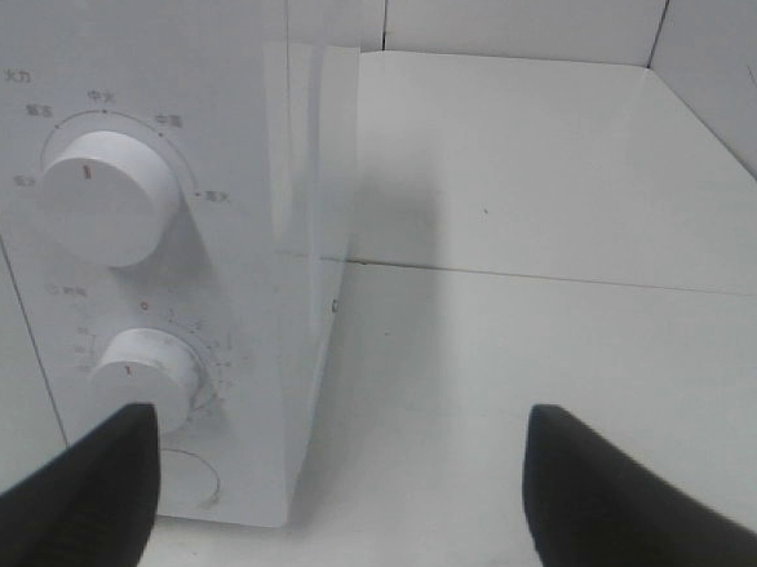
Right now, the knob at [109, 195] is 107 millimetres from the gripper tips.
